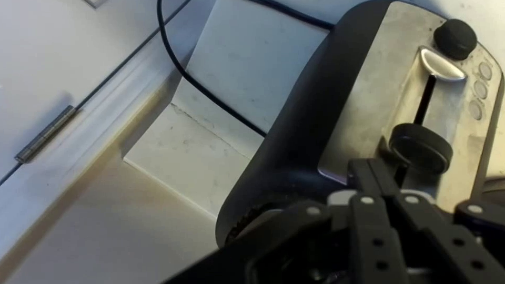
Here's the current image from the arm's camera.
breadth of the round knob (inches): 1.1
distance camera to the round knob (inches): 10.0
